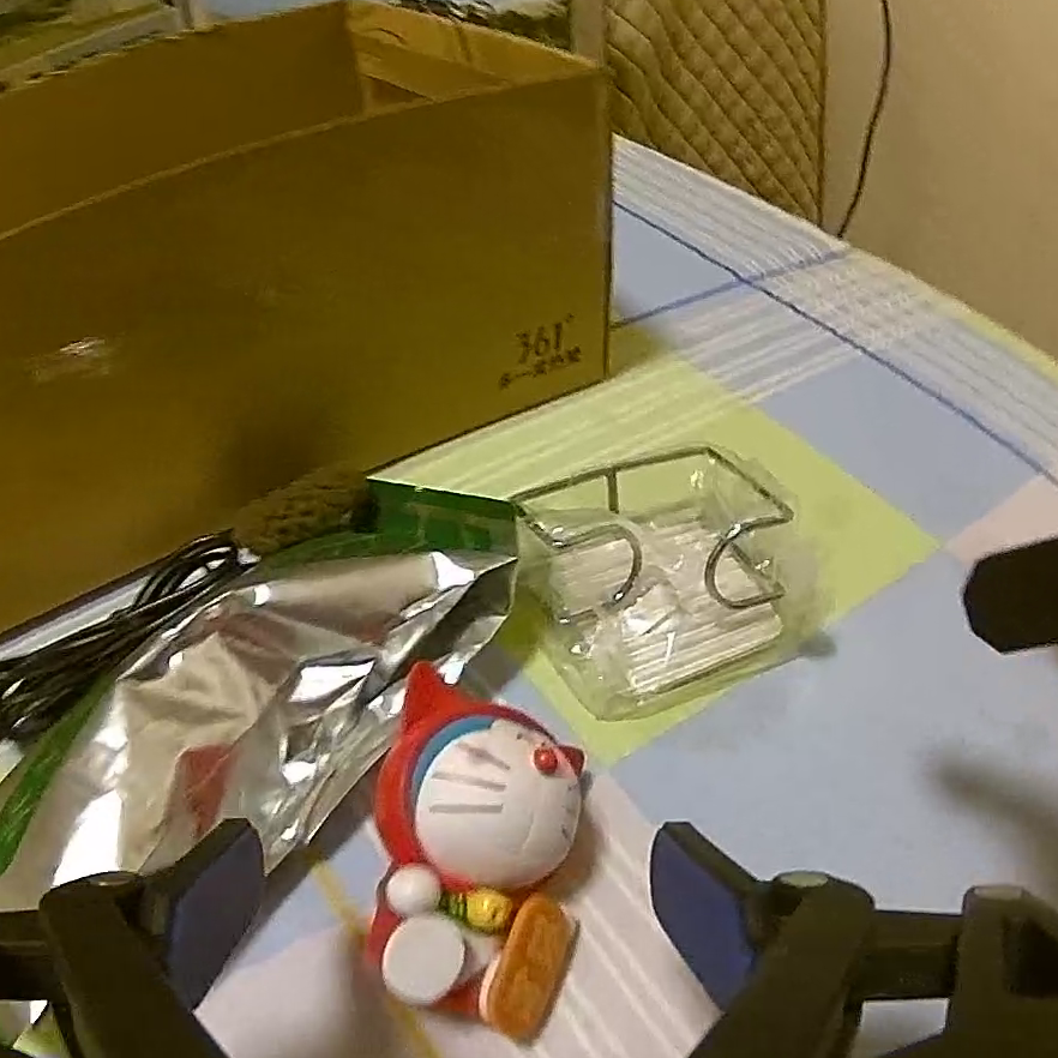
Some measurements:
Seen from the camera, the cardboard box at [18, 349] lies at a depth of 21 centimetres.
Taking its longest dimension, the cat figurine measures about 7 centimetres.
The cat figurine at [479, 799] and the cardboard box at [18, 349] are 17 centimetres apart.
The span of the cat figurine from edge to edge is 4 centimetres.
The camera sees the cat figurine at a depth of 18 centimetres.
